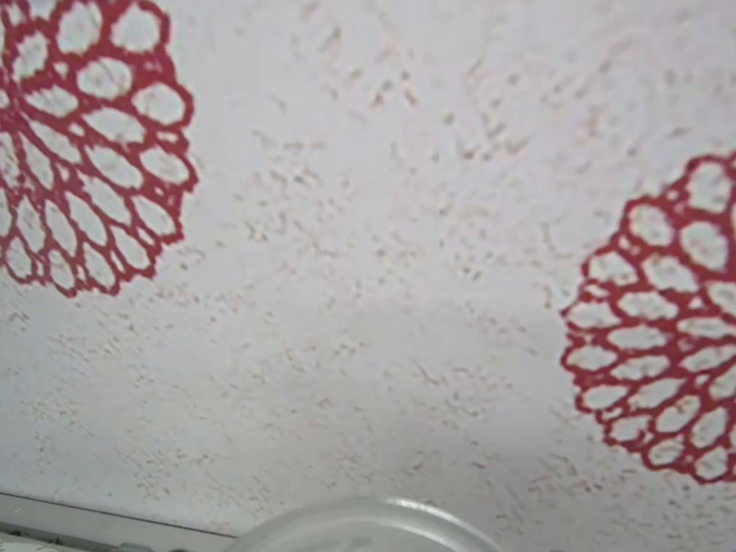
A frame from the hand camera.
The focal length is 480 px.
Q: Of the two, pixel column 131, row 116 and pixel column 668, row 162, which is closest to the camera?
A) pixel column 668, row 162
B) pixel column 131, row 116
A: A)
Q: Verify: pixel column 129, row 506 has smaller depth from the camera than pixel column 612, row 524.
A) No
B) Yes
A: A)
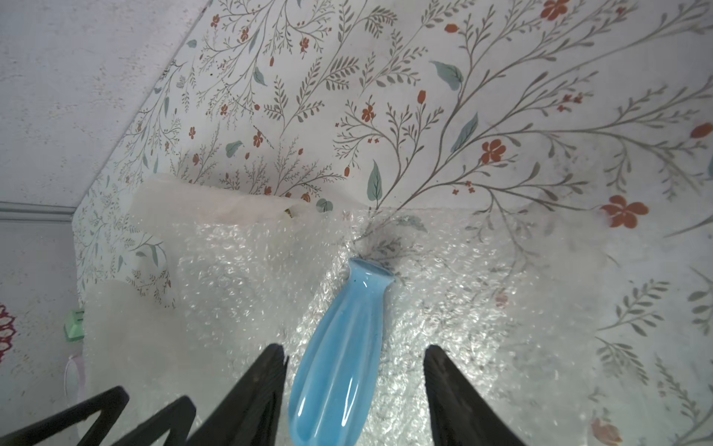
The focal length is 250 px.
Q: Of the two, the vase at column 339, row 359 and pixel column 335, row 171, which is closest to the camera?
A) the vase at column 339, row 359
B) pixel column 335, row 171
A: A)
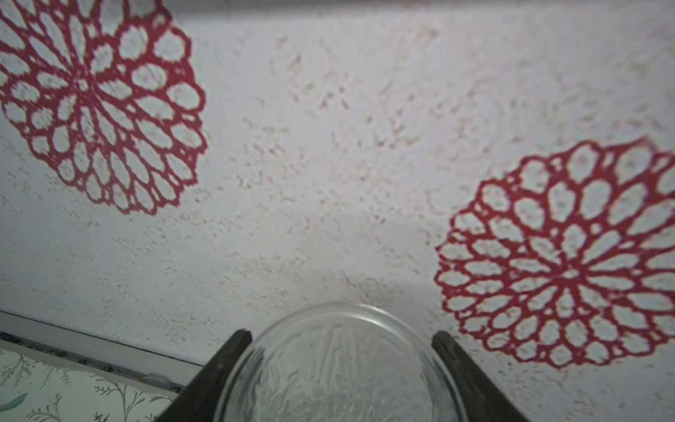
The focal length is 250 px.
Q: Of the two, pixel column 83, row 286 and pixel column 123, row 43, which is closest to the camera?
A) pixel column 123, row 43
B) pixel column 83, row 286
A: A)
